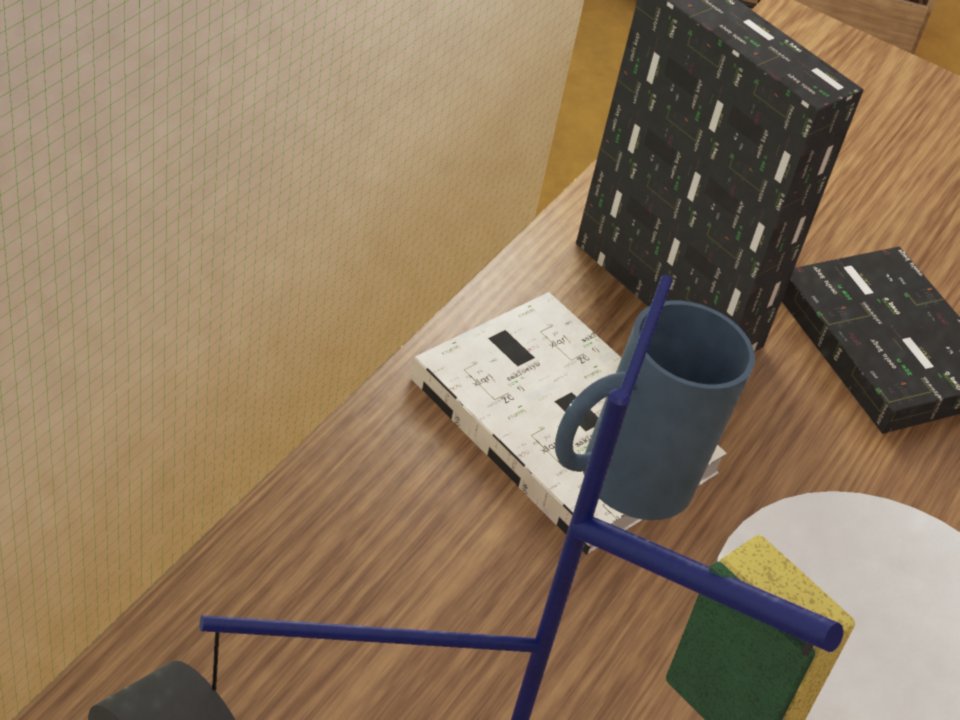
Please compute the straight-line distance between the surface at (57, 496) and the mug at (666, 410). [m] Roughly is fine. 0.8 m
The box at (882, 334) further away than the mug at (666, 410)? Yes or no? yes
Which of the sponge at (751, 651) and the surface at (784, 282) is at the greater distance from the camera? the surface at (784, 282)
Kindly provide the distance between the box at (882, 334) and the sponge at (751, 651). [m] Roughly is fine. 0.7 m
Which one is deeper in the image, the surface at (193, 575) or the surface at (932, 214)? the surface at (932, 214)
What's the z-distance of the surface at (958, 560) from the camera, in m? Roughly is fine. 1.2 m
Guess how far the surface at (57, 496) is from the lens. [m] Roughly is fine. 1.4 m
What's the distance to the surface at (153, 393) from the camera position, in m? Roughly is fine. 1.5 m
